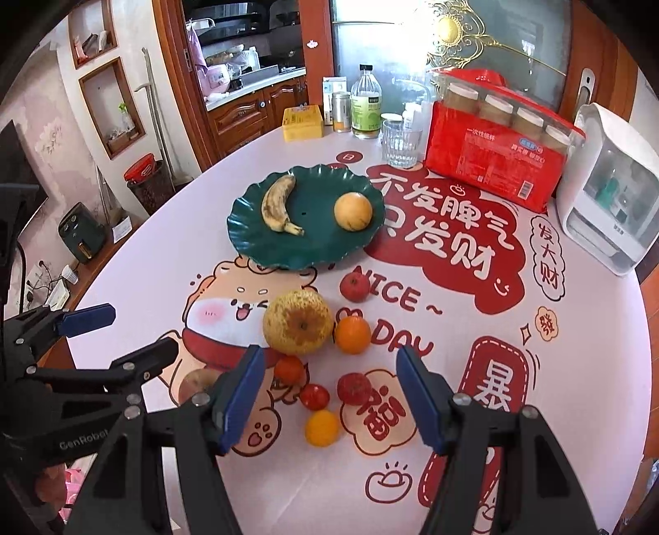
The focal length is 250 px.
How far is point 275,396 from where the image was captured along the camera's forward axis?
0.240m

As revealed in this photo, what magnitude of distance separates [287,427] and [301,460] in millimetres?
38

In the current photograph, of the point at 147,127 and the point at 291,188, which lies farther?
the point at 147,127

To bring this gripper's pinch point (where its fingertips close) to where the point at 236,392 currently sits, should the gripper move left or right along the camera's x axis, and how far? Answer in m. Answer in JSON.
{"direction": "left", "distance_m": 0.034}

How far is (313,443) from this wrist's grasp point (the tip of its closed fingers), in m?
0.128

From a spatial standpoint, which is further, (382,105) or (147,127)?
(147,127)

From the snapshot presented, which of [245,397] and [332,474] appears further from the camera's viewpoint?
[332,474]

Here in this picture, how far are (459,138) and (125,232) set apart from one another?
4.991 feet

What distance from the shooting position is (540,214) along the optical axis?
38.7cm

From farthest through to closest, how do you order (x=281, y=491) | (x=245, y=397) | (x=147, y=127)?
(x=147, y=127)
(x=281, y=491)
(x=245, y=397)

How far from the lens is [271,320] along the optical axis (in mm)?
230

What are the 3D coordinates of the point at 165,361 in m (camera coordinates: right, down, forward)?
(-0.106, 0.050, 0.130)

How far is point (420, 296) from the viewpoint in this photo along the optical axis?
0.298m

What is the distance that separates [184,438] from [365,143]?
2.082ft

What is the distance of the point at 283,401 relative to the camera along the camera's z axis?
0.238 meters

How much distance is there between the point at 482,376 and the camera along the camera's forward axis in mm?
234

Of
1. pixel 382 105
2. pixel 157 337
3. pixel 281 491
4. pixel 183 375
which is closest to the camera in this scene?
pixel 281 491

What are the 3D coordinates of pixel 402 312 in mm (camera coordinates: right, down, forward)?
(85, 34, 289)

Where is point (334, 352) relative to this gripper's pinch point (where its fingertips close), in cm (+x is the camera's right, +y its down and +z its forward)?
(0.3, 3.9, 13.7)

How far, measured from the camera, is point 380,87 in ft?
1.510

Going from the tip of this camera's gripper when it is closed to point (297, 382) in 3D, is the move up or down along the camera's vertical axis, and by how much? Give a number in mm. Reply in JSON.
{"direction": "down", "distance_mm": 62}

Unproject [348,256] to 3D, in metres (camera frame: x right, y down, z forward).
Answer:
(0.024, -0.037, 0.340)

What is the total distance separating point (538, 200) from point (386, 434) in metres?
0.508

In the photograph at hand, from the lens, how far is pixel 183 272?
343 millimetres

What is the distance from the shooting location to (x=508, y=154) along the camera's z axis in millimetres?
329

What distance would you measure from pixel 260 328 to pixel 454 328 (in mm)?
230

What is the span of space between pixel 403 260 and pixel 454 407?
11.10 inches
